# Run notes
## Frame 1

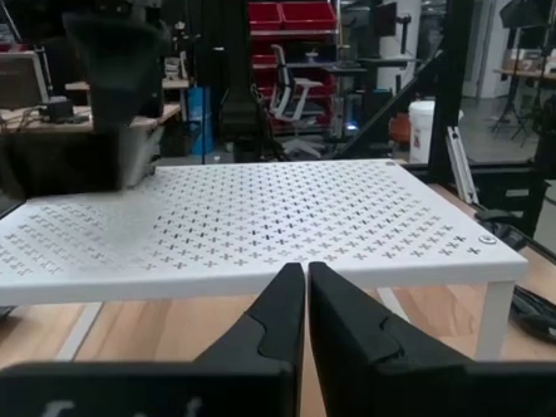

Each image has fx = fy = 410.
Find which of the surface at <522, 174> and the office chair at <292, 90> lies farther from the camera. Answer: The office chair at <292, 90>.
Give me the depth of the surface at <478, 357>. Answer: Approx. 0.242 metres.
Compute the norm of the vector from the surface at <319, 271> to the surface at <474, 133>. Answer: Approx. 4.767 metres.
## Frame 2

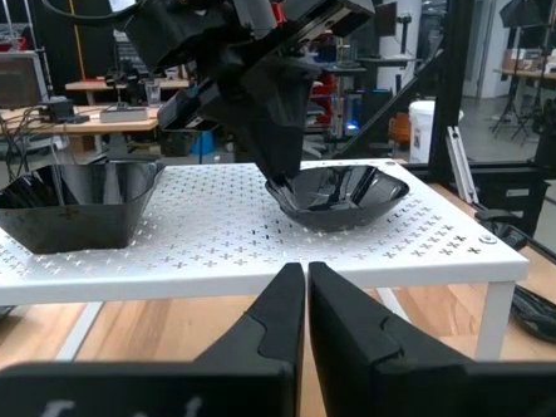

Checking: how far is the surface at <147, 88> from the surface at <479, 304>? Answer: Approx. 2.470 metres.
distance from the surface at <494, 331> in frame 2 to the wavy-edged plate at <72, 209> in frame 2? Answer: Approx. 0.240 metres.
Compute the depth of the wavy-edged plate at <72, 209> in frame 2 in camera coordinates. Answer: Approx. 0.203 metres.
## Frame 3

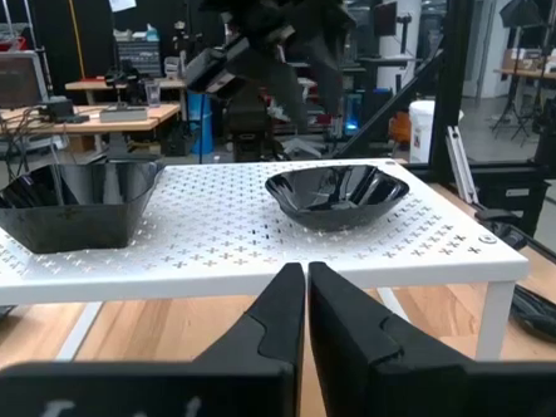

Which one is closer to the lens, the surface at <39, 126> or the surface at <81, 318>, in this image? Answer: The surface at <81, 318>.
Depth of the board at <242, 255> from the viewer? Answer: Approx. 0.222 metres.
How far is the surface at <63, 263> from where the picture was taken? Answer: Approx. 0.212 metres.
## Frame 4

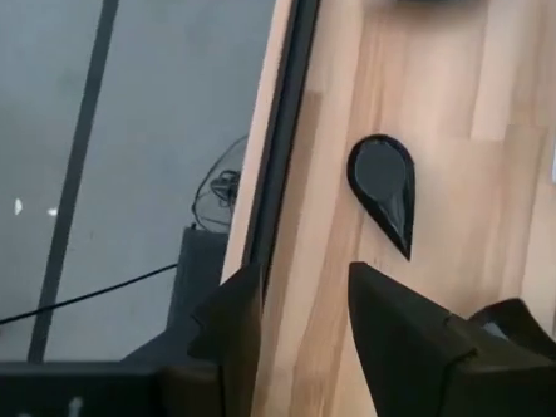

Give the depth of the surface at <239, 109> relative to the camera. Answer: Approx. 1.324 metres.
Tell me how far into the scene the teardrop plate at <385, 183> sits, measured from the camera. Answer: Approx. 0.301 metres.
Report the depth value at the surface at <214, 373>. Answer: Approx. 0.056 metres.
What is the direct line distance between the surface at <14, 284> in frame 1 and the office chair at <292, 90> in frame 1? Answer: Approx. 4.260 metres.
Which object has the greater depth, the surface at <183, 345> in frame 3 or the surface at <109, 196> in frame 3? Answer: The surface at <183, 345> in frame 3.
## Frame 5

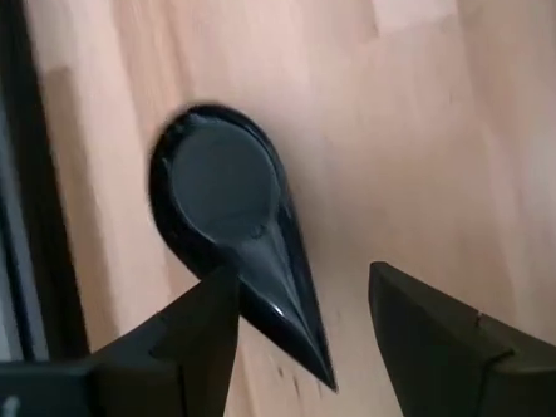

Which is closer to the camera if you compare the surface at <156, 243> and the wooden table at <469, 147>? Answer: The wooden table at <469, 147>.
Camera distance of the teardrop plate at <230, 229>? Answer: Approx. 0.129 metres.
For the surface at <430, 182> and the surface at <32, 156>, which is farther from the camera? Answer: The surface at <32, 156>.
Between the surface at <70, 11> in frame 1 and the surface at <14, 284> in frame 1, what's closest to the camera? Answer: The surface at <14, 284> in frame 1.
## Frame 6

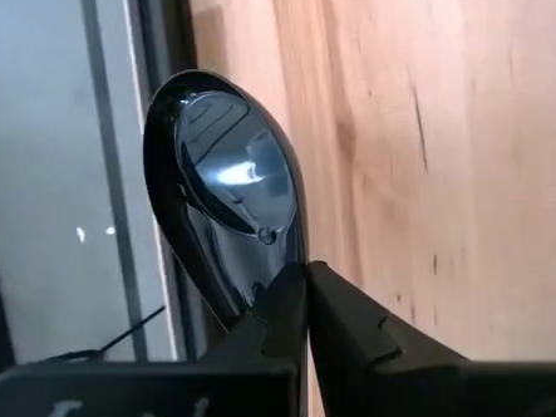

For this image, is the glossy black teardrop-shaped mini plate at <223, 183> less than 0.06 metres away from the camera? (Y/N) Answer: N.
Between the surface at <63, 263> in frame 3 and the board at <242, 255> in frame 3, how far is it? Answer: Approx. 0.094 metres.
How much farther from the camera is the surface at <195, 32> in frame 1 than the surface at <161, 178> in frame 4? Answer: 3.415 metres.
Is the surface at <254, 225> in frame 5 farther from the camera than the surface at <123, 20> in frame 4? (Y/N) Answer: N.
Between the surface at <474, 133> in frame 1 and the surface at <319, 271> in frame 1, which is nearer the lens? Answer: The surface at <319, 271> in frame 1.
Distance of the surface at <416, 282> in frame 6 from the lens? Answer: Approx. 0.148 metres.
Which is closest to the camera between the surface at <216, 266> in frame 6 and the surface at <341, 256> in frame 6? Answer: The surface at <216, 266> in frame 6.
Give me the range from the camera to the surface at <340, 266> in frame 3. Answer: Approx. 0.210 metres.
